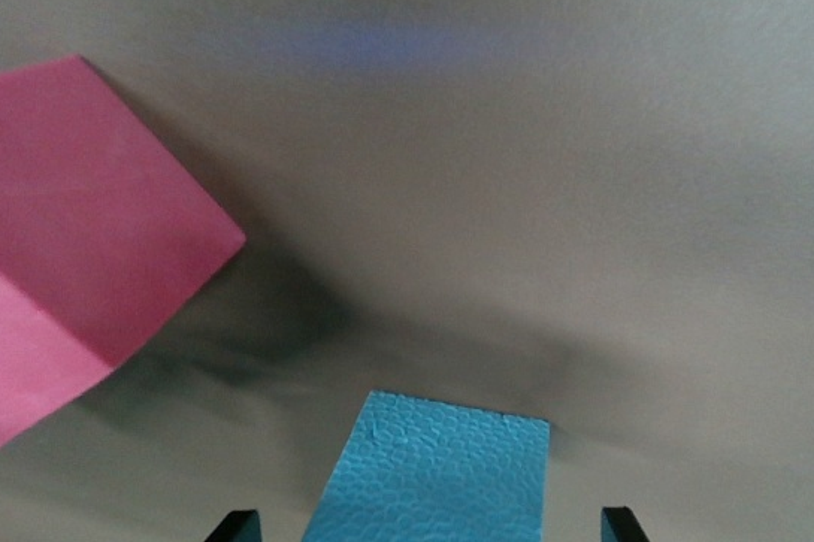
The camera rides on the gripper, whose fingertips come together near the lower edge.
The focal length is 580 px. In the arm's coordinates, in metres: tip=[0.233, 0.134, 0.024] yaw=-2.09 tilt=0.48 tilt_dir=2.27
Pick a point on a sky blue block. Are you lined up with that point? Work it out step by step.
Sky blue block: at (430, 518)
Going straight down, the gripper lands at: (432, 515)
Gap right in the picture ≈ 0.004 m
Gap up in the picture ≈ 0.019 m
Picture right, in the arm's axes = (cos(yaw), sin(yaw)) = (cos(-2.09), sin(-2.09)) = (-0.496, -0.868)
Picture up, in the arm's axes = (-sin(yaw), cos(yaw)) = (0.868, -0.496)
Move = gap right · picture right + gap up · picture up = 0.004 · (-0.496, -0.868) + 0.019 · (0.868, -0.496) = (0.015, -0.013) m
New position = tip + move = (0.233, 0.134) + (0.015, -0.013) = (0.248, 0.121) m
Length of the move = √(0.015² + (-0.013)²) = 0.01985 m
Lined up (within 0.02 m)? 0.01985 < 0.02, so yes
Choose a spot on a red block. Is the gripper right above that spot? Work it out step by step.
Red block: at (79, 244)
Going straight down, the gripper lands at: (432, 515)
Gap right in the picture ≈ -0.068 m
Gap up in the picture ≈ 0.085 m
Picture right, in the arm's axes = (cos(yaw), sin(yaw)) = (cos(-2.09), sin(-2.09)) = (-0.496, -0.868)
Picture up, in the arm's axes = (-sin(yaw), cos(yaw)) = (0.868, -0.496)
Move = gap right · picture right + gap up · picture up = -0.068 · (-0.496, -0.868) + 0.085 · (0.868, -0.496) = (0.108, 0.017) m
New position = tip + move = (0.233, 0.134) + (0.108, 0.017) = (0.341, 0.151) m
Length of the move = √(0.108² + 0.017²) = 0.109 m
Lined up (within 0.02 m)? 0.109 ≥ 0.02, so no
